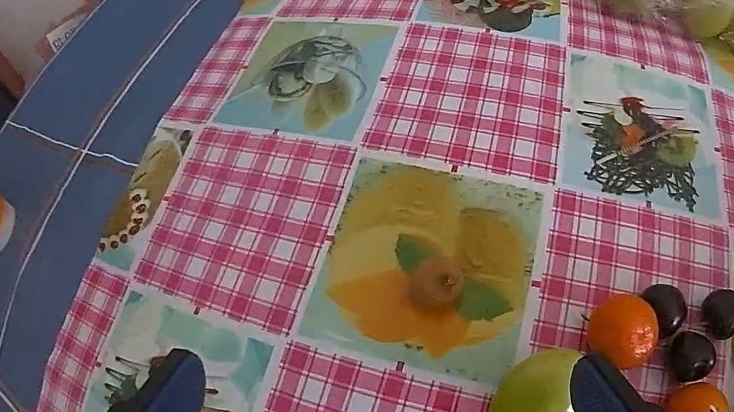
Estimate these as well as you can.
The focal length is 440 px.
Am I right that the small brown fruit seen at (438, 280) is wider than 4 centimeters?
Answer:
no
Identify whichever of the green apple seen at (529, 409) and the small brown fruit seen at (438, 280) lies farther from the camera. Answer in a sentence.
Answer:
Of the green apple seen at (529, 409) and the small brown fruit seen at (438, 280), the more distant from the viewpoint is the small brown fruit.
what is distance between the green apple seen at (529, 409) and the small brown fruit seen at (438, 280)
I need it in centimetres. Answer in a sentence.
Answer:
The segment joining the green apple seen at (529, 409) and the small brown fruit seen at (438, 280) has a length of 7.4 centimeters.
